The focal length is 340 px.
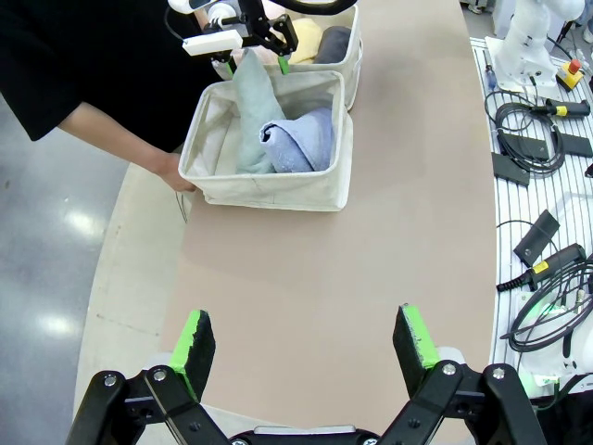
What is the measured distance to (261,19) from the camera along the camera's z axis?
419mm

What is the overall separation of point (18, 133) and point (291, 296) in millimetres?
3338

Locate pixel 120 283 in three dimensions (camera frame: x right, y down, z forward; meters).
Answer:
(-0.928, 0.304, 1.608)

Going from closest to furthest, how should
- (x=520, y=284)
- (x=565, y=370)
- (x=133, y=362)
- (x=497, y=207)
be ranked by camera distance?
1. (x=565, y=370)
2. (x=520, y=284)
3. (x=497, y=207)
4. (x=133, y=362)

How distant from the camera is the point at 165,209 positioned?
169.7cm

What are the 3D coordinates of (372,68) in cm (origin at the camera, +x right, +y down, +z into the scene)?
(18.0, -36.6, 70.7)

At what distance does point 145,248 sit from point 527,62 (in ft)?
5.977

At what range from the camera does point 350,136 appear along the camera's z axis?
0.638 metres

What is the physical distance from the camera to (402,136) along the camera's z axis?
0.638 m

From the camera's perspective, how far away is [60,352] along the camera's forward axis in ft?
5.110

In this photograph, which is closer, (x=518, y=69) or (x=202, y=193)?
(x=202, y=193)

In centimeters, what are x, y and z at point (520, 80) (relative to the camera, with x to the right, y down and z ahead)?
(66.7, -43.2, 77.1)

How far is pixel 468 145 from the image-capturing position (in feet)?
2.000

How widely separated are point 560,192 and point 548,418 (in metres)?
0.560

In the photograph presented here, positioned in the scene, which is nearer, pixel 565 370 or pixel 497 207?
pixel 565 370

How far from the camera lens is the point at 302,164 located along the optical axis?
1.724ft

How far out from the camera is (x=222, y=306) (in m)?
0.587

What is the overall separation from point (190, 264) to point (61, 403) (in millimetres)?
1752

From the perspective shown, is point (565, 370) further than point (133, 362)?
No

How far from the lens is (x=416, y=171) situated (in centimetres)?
61.0

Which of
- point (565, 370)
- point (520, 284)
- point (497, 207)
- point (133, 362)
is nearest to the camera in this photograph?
point (565, 370)

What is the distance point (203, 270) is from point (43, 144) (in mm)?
2594

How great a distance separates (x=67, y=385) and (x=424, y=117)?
7.059 feet
